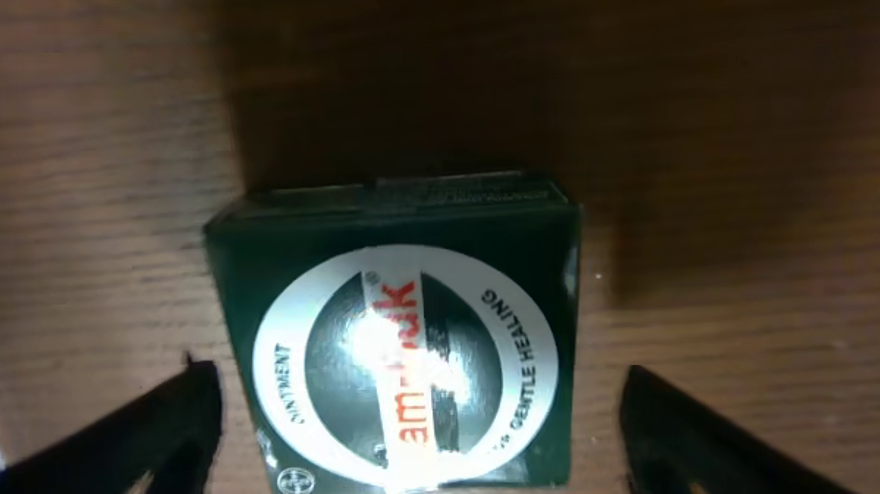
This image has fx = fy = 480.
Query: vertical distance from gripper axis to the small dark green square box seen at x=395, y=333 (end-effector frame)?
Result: up 0.9 in
